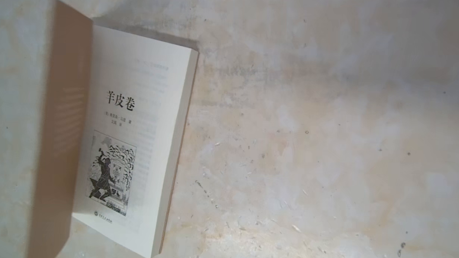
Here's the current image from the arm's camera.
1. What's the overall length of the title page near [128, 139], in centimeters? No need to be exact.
22 centimeters
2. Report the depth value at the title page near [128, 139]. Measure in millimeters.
276 millimeters
